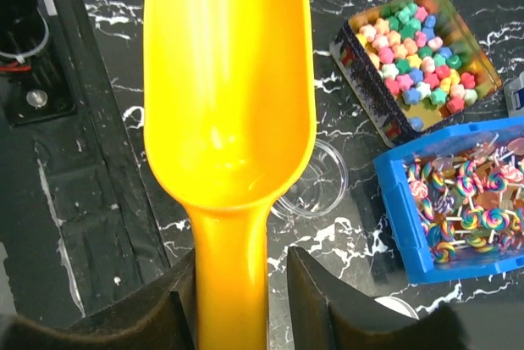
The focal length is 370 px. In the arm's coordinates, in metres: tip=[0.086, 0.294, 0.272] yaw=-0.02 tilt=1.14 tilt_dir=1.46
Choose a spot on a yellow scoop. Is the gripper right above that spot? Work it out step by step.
Yellow scoop: pixel (228, 131)
Where the gripper would land: (246, 254)
Error right in the image ~ -0.010 m
Error up in the image ~ 0.047 m
Image right, in the arm's axes = (cos(yaw), sin(yaw)) = (cos(-0.02), sin(-0.02)) = (1.000, -0.020)
Image up, in the arm's axes = (-sin(yaw), cos(yaw)) = (0.020, 1.000)
Move = error right * image right + error up * image up = -0.010 * (1.000, -0.020) + 0.047 * (0.020, 1.000) = (-0.009, 0.047) m
New position = tip + move = (0.086, 0.294) + (-0.009, 0.047) = (0.077, 0.341) m
Length of the move = sqrt((-0.009)**2 + 0.047**2) = 0.048 m
Lined up (within 0.02 m)? 0.048 >= 0.02, so no
